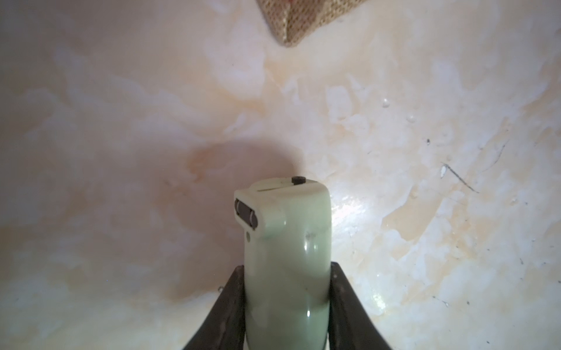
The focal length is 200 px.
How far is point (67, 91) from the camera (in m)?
0.075
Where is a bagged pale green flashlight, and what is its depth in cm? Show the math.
Location: (297, 308)
Endpoints: (244, 265), (330, 262)
Size in pixels = sqrt((330 - 244)^2 + (265 - 262)^2) = 86 px
Real size: about 3.2 cm
Depth = focal length * real size / size in pixels = 200 * 3.2 / 86 = 7.4 cm
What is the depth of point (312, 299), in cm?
7.1
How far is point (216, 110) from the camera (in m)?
0.087
